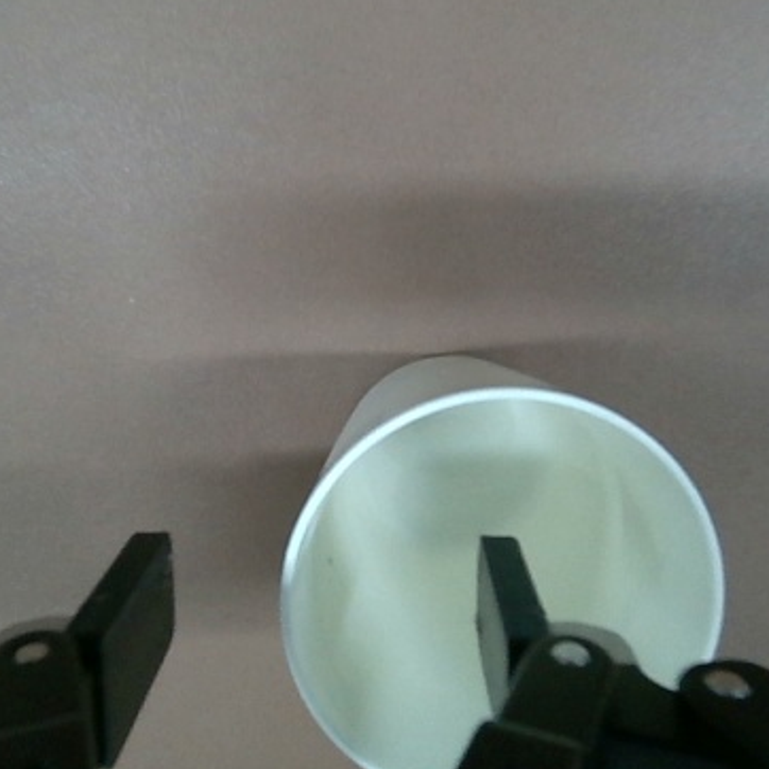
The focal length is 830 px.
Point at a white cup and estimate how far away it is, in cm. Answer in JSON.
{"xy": [459, 451], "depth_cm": 22.1}
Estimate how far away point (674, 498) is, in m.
0.151
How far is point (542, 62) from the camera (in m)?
0.212
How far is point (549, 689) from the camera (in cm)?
10.8
